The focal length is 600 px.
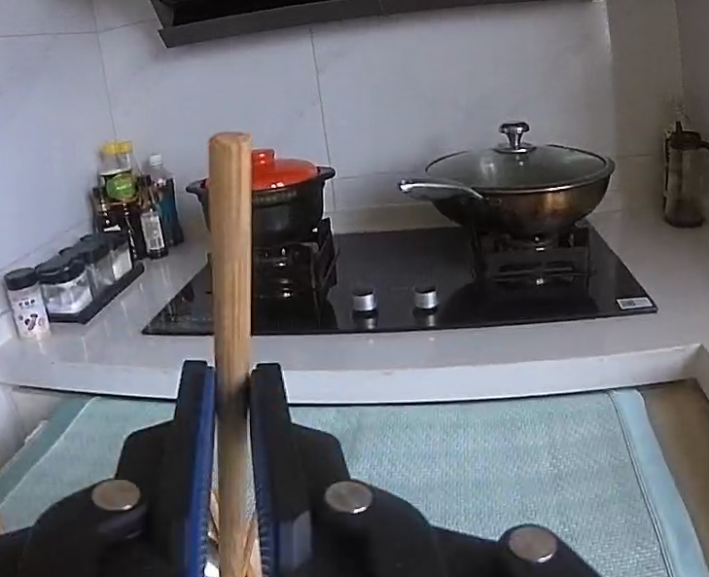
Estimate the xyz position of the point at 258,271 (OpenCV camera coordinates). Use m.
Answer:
(-0.157, -0.027, 0.968)

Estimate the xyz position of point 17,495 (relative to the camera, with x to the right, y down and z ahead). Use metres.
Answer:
(-0.379, 0.258, 0.595)

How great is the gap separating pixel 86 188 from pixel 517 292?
2.814 feet

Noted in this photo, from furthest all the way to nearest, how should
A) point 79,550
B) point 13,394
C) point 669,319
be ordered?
point 13,394 > point 669,319 > point 79,550

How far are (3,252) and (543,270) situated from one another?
872 mm

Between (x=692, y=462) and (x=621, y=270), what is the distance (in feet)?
1.277

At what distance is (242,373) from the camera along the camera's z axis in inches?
4.81

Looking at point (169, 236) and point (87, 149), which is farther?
point (169, 236)

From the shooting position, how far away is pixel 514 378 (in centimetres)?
70.9

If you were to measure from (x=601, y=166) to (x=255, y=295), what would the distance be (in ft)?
1.928

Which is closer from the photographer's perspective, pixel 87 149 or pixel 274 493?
pixel 274 493

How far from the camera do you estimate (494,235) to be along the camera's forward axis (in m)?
0.908

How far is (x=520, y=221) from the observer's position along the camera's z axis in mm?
842

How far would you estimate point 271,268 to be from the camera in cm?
97.2

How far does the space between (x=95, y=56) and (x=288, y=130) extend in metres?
0.461

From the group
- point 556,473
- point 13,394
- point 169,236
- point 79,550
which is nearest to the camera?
point 79,550

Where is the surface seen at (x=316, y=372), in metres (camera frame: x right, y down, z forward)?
(-0.045, 0.103, 0.737)

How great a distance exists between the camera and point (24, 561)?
0.206 feet

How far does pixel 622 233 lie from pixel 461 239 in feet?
1.044

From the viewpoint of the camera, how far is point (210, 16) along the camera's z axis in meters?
1.041

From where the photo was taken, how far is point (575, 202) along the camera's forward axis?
0.834m

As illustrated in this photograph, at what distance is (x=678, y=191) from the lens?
1.053m

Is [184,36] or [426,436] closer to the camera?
[426,436]
